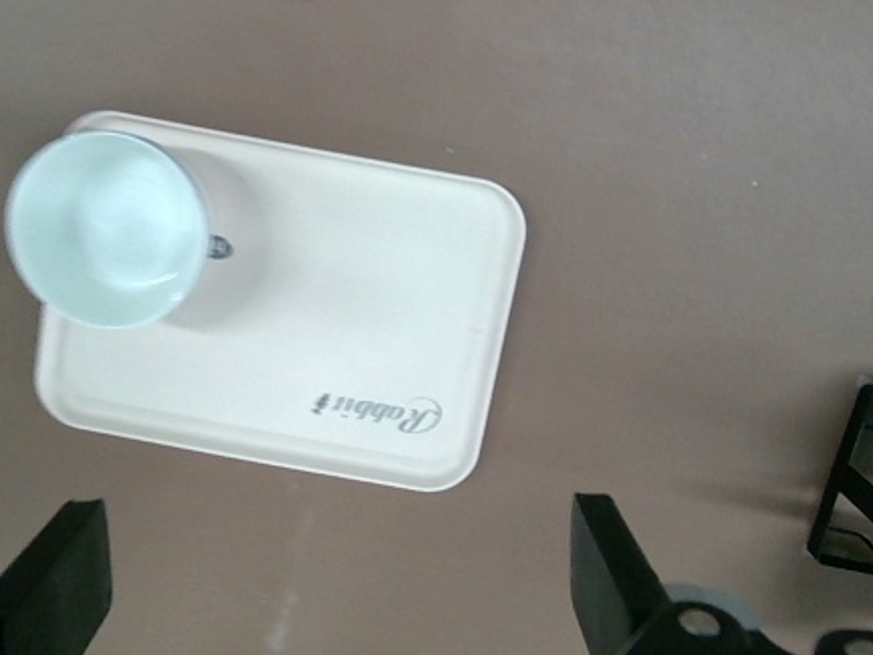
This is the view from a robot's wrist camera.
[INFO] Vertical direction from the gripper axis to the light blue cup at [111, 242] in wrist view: up
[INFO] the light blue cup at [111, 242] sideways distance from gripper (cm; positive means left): +17.3
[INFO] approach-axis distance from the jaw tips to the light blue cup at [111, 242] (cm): 34.3
